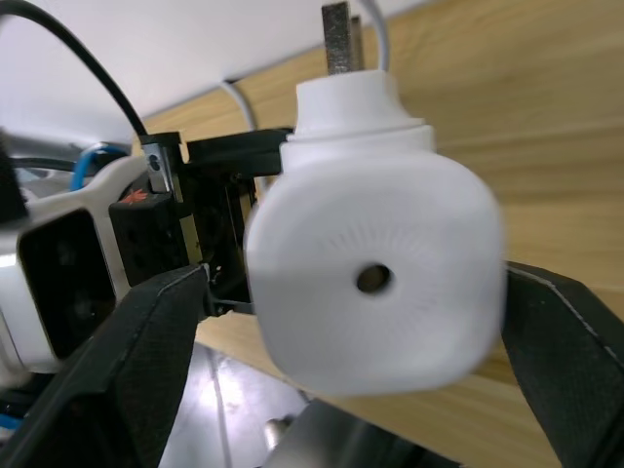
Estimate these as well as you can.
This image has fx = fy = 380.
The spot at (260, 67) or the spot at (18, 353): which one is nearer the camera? the spot at (18, 353)
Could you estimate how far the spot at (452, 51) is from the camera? 0.249 metres
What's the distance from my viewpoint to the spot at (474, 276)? 0.081 metres
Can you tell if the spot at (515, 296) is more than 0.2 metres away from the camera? no
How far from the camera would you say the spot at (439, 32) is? 0.257 metres
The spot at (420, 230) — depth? 0.079 metres
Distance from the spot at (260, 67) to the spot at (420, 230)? 0.398 metres
